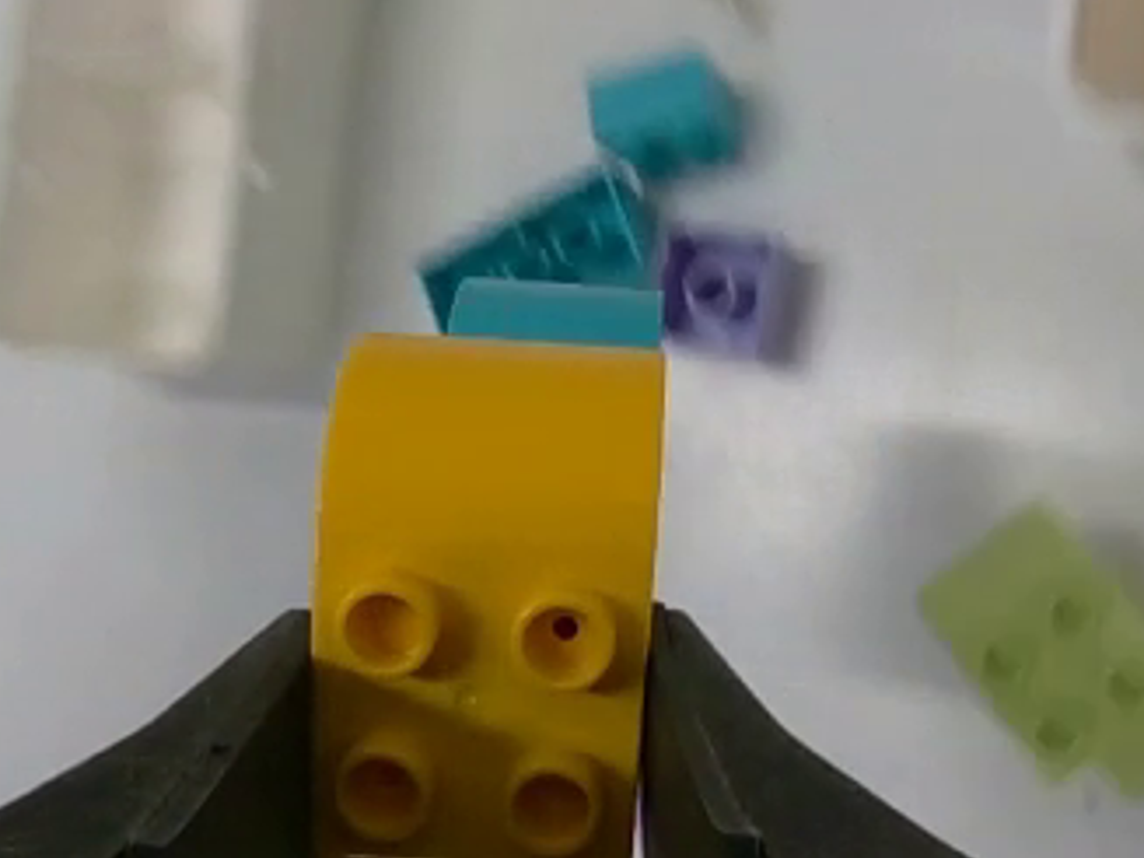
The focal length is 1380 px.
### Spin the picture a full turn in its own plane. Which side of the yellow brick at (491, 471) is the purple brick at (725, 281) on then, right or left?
right

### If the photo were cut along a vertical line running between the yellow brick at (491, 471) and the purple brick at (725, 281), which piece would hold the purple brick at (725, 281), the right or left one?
right

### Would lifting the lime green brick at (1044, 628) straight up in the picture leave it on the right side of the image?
yes

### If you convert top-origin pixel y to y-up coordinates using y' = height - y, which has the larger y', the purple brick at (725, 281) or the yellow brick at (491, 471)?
the purple brick

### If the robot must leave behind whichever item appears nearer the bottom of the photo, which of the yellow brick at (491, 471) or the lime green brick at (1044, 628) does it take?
the yellow brick

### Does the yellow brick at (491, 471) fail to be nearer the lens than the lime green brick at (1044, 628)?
no

